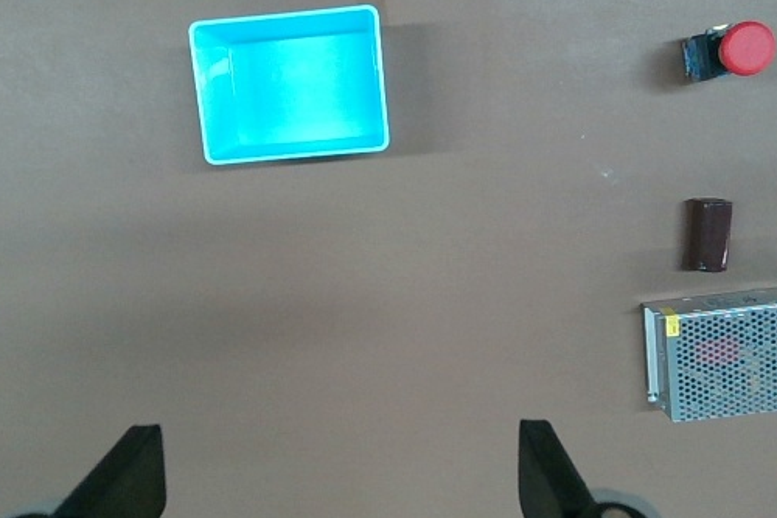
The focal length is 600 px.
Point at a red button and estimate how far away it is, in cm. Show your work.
Pixel: (748, 47)
Opposite edges: (727, 68), (768, 28)
Apparent span = sqrt((768 - 727)**2 + (68 - 28)**2) = 57 px
Physical span ~ 4.0 cm
Depth = focal length * physical span / apparent span = 600 * 4.0 / 57 = 42.1 cm
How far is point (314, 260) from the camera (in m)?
0.552
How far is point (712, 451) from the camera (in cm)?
56.8
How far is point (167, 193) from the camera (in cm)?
54.7
